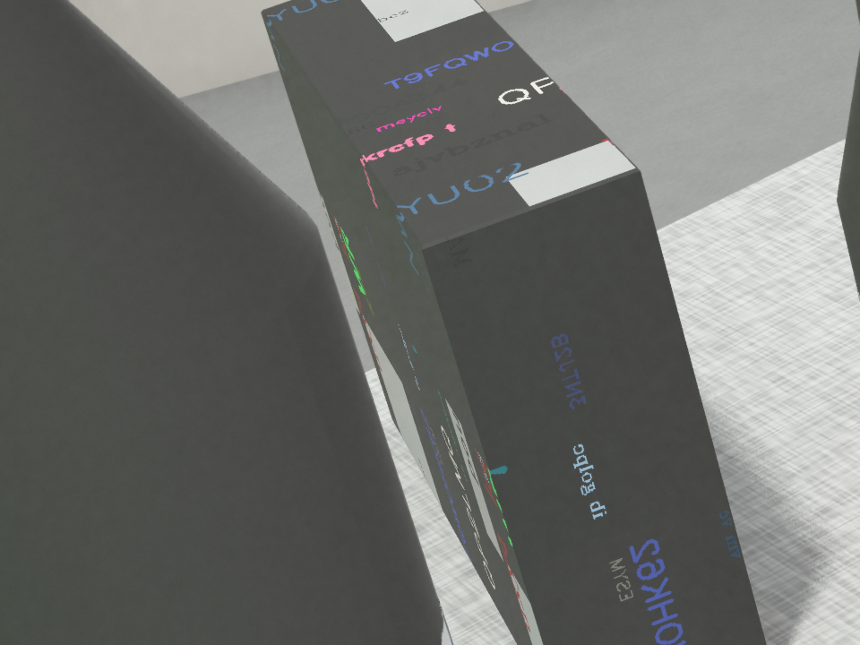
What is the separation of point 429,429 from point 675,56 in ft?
8.633

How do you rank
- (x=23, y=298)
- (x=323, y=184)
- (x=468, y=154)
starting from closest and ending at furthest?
(x=23, y=298) < (x=468, y=154) < (x=323, y=184)

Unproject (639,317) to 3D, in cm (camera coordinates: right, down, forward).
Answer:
(5.2, -0.1, 67.1)

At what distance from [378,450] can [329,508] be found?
0.021m

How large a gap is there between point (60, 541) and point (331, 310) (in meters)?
0.061

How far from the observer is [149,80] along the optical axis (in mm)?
445

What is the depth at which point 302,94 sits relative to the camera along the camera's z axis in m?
0.810

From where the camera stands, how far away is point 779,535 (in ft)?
2.563

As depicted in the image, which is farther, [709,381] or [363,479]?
[709,381]

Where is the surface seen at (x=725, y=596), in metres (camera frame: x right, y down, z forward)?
(0.077, 0.071, 0.707)

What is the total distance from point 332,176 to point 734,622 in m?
0.190

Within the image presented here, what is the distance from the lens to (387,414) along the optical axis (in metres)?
0.918

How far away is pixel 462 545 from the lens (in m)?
0.822

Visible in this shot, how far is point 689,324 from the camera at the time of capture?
3.003 ft

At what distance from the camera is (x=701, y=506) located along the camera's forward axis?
69.6 centimetres

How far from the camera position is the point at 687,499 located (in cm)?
69.4

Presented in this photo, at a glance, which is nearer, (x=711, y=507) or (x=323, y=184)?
(x=711, y=507)

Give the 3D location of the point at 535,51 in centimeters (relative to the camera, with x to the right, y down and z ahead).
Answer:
(13.7, -35.3, 353.7)

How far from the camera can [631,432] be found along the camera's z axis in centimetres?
68.3

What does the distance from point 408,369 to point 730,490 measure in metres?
0.105

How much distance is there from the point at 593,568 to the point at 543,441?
0.040 m

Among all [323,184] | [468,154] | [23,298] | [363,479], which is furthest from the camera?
[323,184]
